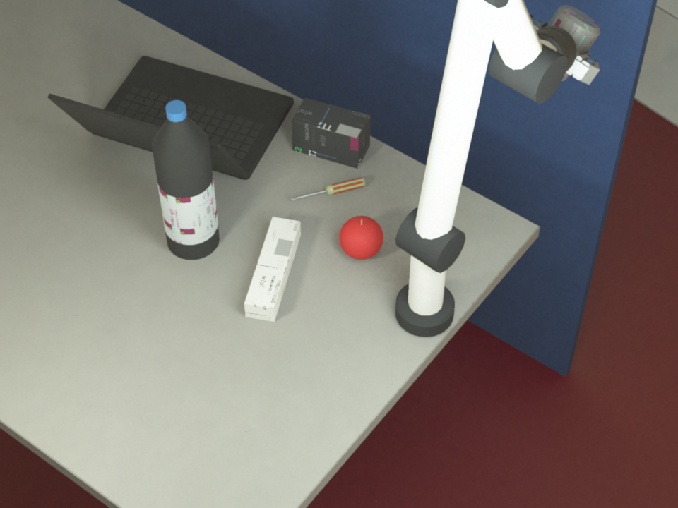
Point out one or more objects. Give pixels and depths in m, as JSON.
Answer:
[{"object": "screwdriver", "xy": [337, 188], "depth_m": 2.317}, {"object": "laptop", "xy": [207, 104], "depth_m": 2.450}]

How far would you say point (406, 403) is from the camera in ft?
9.68

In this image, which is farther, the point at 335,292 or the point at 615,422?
the point at 615,422

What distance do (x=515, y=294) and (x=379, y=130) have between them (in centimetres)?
46.2

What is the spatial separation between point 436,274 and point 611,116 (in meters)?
0.55

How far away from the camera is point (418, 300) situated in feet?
6.89

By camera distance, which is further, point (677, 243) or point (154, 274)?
point (677, 243)

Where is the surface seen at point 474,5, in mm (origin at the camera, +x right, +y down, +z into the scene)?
(170, -312, 1701)

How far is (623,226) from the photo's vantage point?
3265mm

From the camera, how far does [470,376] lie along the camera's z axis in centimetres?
299.4

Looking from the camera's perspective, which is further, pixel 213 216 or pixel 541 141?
pixel 541 141

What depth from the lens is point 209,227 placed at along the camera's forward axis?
7.209ft

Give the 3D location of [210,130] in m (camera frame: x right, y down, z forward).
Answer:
(-0.229, -0.219, 2.407)

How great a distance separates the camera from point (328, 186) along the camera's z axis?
2.32 metres

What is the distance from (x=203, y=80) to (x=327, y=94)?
17.30 inches

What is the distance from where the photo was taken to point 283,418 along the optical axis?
2046mm

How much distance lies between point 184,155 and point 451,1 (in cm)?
66.3

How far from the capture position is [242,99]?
2.46m
